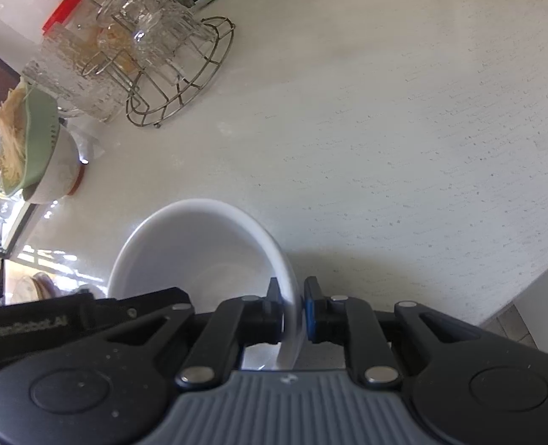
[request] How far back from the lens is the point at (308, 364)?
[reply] 16.2 cm from the camera.
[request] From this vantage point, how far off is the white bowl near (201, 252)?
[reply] The camera is 17.5 cm from the white bowl near (201, 252).
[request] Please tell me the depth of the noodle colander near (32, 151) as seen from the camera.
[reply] Looks like 27.7 cm.
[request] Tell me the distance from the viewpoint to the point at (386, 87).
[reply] The depth is 19.7 cm.
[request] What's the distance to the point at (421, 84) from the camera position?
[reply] I'd estimate 18.5 cm.
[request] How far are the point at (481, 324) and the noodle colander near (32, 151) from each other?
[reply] Just about 43.8 cm.
